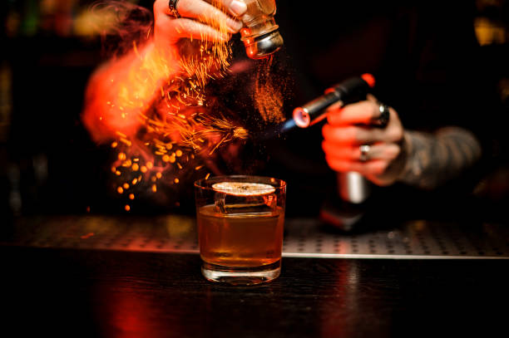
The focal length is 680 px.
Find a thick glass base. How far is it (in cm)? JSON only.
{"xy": [241, 273], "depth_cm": 64.7}
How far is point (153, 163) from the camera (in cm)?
83.5
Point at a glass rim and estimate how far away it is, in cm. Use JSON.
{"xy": [239, 177], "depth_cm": 70.2}
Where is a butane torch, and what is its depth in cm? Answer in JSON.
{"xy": [318, 114], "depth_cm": 73.6}
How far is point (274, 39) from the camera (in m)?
0.651
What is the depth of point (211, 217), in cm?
64.8
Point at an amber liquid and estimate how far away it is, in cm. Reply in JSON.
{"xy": [240, 237], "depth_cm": 64.1}
